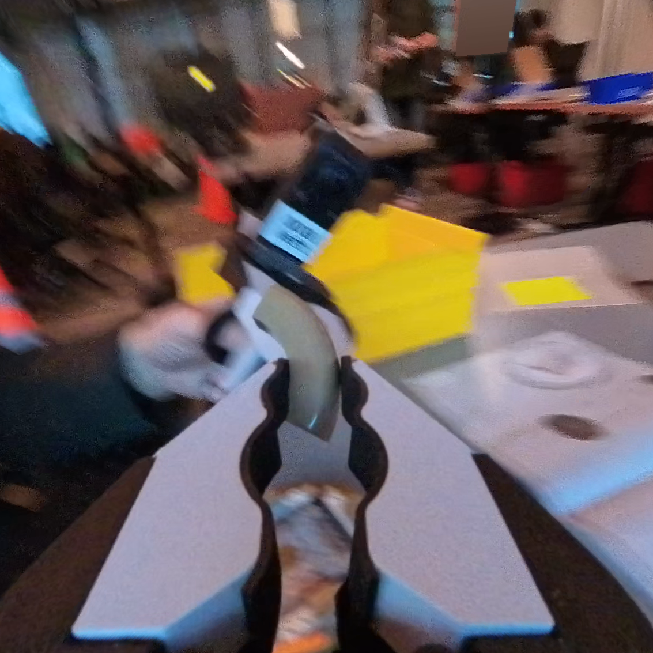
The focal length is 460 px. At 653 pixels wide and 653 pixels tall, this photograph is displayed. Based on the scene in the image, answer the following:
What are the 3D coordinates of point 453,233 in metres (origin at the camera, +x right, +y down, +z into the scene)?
(0.132, -0.091, 0.510)

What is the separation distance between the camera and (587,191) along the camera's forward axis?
3.927 metres

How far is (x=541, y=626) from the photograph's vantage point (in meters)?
0.058

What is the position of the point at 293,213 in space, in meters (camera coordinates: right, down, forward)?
(-0.022, -0.071, 0.326)

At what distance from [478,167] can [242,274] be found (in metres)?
4.626

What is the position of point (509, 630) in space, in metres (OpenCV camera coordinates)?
(0.025, 0.042, 0.057)

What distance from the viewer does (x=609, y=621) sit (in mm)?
59

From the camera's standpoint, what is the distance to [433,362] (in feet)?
1.511

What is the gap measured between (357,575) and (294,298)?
9.2cm

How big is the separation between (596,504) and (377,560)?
26.4 cm

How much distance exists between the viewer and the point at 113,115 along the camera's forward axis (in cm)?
524.3

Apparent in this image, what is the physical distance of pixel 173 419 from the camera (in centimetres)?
39.4

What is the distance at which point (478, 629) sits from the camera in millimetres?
58

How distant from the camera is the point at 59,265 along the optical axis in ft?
11.300

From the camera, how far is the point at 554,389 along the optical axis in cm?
38.5
